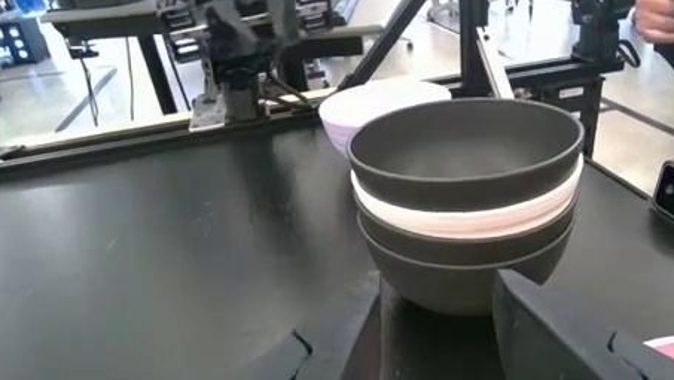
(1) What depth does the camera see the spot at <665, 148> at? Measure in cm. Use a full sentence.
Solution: The estimated depth of the spot at <665, 148> from the camera is 239.4 cm.
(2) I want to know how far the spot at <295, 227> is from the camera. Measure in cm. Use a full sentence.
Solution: The spot at <295, 227> sits 48.5 cm from the camera.
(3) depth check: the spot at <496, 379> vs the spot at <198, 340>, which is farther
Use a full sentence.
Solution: Out of the spot at <496, 379> and the spot at <198, 340>, the one further from the camera is the spot at <198, 340>.
